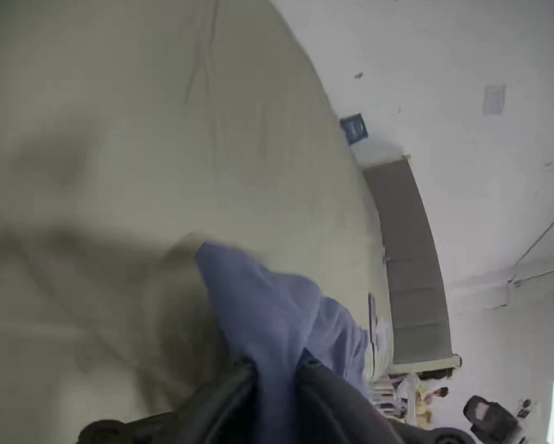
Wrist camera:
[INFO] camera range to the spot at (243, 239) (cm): 19.0
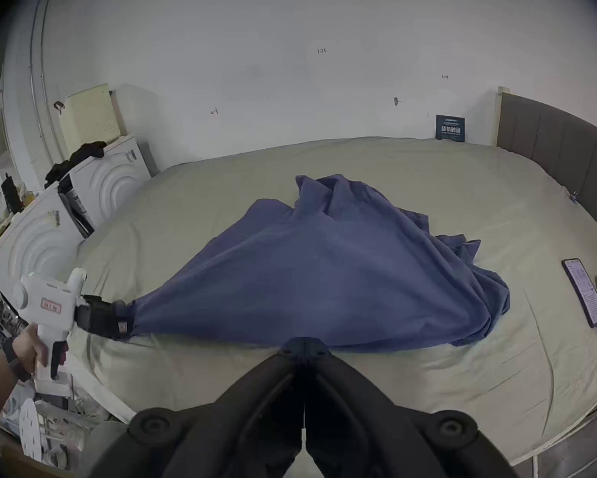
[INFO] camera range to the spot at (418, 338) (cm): 20.4
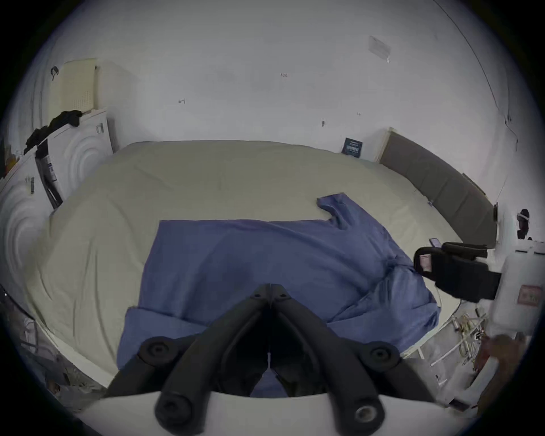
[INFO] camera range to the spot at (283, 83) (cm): 77.9
